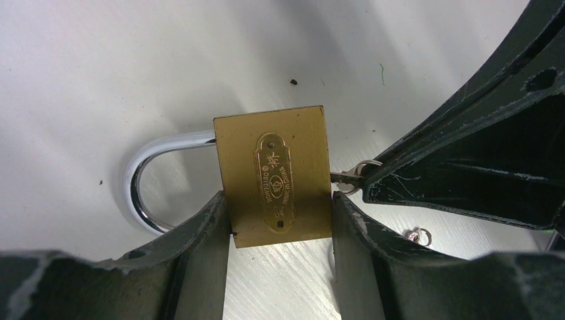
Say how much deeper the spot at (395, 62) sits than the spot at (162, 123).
Roughly 83 mm farther from the camera.

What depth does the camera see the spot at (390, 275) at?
Its depth is about 67 mm.

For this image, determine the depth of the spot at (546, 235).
Estimated at 352 mm.

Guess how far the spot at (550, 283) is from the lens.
Around 31 mm.

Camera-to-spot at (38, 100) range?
The depth is 128 mm.

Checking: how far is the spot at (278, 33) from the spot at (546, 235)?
I'd say 404 mm.

